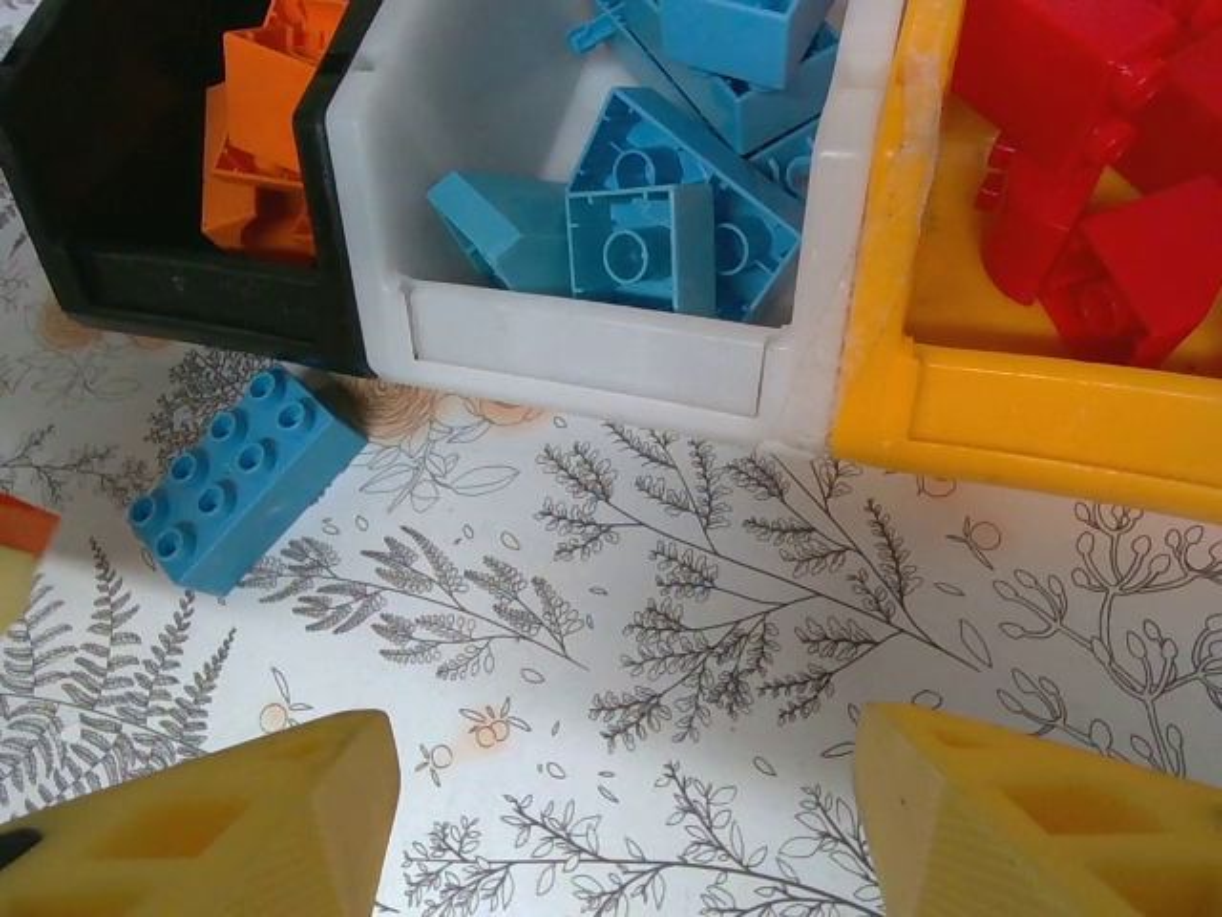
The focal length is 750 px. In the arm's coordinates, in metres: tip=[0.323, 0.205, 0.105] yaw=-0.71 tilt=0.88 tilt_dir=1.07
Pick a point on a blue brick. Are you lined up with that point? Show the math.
Blue brick: at (231, 495)
Going straight down, the gripper lands at: (718, 762)
Error right in the picture ≈ -0.129 m
Error up in the picture ≈ 0.071 m
Picture right, in the arm's axes = (cos(yaw), sin(yaw)) = (cos(-0.71), sin(-0.71)) = (0.758, -0.652)
Picture up, in the arm's axes = (-sin(yaw), cos(yaw)) = (0.652, 0.758)
Move = error right · picture right + error up · picture up = -0.129 · (0.758, -0.652) + 0.071 · (0.652, 0.758) = (-0.051, 0.138) m
New position = tip + move = (0.323, 0.205) + (-0.051, 0.138) = (0.272, 0.343) m
Length of the move = √((-0.051)² + 0.138²) = 0.147 m
Lined up (within 0.02 m)? 0.147 ≥ 0.02, so no
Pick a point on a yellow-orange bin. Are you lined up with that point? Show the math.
Yellow-orange bin: at (961, 386)
Going straight down, the gripper lands at: (718, 762)
Error right in the picture ≈ 0.060 m
Error up in the picture ≈ 0.067 m
Picture right, in the arm's axes = (cos(yaw), sin(yaw)) = (cos(-0.71), sin(-0.71)) = (0.758, -0.652)
Picture up, in the arm's axes = (-sin(yaw), cos(yaw)) = (0.652, 0.758)
Move = error right · picture right + error up · picture up = 0.060 · (0.758, -0.652) + 0.067 · (0.652, 0.758) = (0.089, 0.012) m
New position = tip + move = (0.323, 0.205) + (0.089, 0.012) = (0.412, 0.217) m
Length of the move = √(0.089² + 0.012²) = 0.090 m
Lined up (within 0.02 m)? 0.090 ≥ 0.02, so no
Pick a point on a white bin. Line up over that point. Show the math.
White bin: at (461, 85)
Going straight down, the gripper lands at: (718, 762)
Error right in the picture ≈ -0.048 m
Error up in the picture ≈ 0.167 m
Picture right, in the arm's axes = (cos(yaw), sin(yaw)) = (cos(-0.71), sin(-0.71)) = (0.758, -0.652)
Picture up, in the arm's axes = (-sin(yaw), cos(yaw)) = (0.652, 0.758)
Move = error right · picture right + error up · picture up = -0.048 · (0.758, -0.652) + 0.167 · (0.652, 0.758) = (0.073, 0.158) m
New position = tip + move = (0.323, 0.205) + (0.073, 0.158) = (0.396, 0.363) m
Length of the move = √(0.073² + 0.158²) = 0.174 m
Lined up before the move (within 0.02 m)? 0.174 ≥ 0.02, so no
